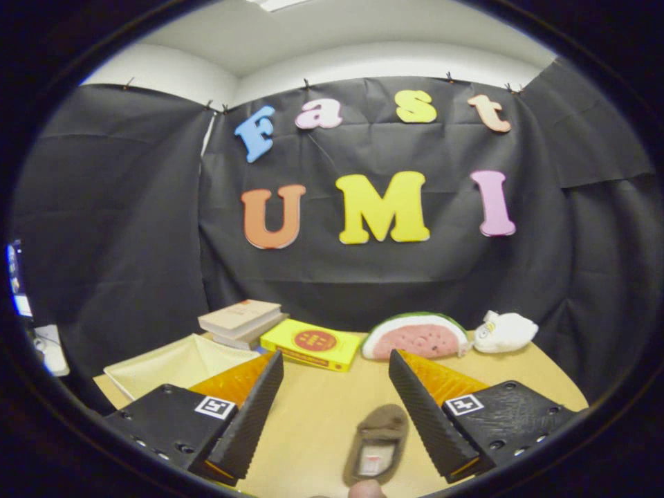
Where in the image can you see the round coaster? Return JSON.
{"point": null}
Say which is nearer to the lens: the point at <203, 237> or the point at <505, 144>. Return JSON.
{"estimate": "point at <505, 144>"}
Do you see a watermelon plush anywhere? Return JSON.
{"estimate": true}
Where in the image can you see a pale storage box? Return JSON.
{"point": [179, 363]}
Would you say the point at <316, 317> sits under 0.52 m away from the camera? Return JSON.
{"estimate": false}
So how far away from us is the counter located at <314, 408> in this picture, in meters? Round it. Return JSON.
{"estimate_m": 0.33}
